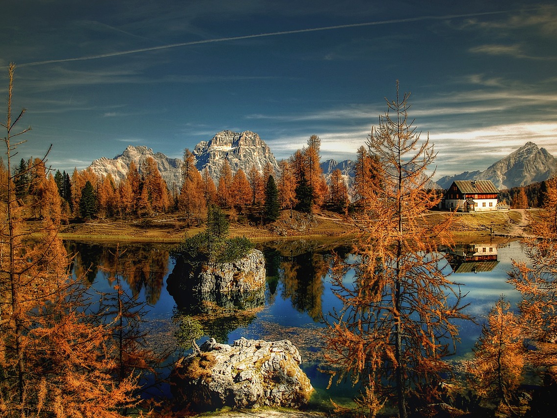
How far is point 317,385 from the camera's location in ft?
71.0

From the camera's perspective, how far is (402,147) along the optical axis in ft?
38.8

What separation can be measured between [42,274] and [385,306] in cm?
1117

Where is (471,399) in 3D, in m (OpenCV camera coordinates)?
(11.58, 11.42, 19.56)

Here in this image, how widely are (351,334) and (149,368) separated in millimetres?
7930

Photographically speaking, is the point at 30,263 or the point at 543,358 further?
the point at 543,358

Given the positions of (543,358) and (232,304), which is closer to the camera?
(543,358)

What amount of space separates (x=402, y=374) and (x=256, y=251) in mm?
35149

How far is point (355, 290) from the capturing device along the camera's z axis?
11944mm

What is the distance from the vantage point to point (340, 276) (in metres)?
12.3

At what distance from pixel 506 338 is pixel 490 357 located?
6.90 feet

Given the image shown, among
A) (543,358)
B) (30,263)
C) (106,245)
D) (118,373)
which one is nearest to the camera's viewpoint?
(30,263)

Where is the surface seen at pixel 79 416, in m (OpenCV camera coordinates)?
(-5.85, 6.11, 9.13)

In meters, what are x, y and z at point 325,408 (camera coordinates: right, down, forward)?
(2.78, 12.03, 19.25)

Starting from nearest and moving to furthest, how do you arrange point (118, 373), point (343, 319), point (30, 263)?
point (30, 263) → point (118, 373) → point (343, 319)

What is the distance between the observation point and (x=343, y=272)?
12786 mm

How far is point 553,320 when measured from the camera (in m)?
16.9

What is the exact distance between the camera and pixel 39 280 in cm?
1041

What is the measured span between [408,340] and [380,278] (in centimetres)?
409

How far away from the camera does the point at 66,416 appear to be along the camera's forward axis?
9.77 meters

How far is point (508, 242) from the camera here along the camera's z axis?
79523 millimetres

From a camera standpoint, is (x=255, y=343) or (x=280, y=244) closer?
(x=255, y=343)

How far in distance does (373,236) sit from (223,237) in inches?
1353
